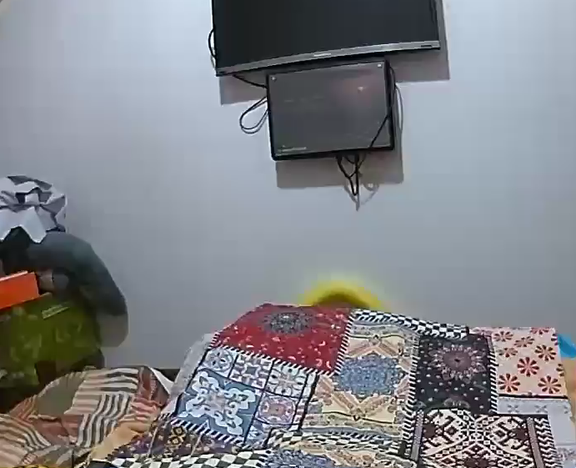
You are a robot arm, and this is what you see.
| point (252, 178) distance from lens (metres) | 1.76 |
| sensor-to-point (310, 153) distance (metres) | 1.62 |
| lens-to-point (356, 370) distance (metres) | 0.89 |
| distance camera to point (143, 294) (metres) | 1.96 |
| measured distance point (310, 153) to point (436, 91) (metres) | 0.44 |
